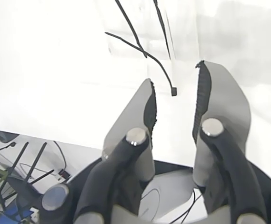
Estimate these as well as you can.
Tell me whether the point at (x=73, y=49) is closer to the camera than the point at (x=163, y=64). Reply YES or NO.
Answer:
NO.
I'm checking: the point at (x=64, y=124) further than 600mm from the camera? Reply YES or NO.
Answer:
NO.
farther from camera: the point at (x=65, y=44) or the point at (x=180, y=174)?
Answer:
The point at (x=180, y=174) is more distant.
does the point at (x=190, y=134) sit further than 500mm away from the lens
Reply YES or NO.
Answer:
NO.
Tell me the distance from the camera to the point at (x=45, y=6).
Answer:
Depth: 210mm.
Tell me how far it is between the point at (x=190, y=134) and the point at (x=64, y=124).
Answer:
Straight line: 217mm.
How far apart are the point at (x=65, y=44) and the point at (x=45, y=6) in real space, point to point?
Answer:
I'd say 39mm.
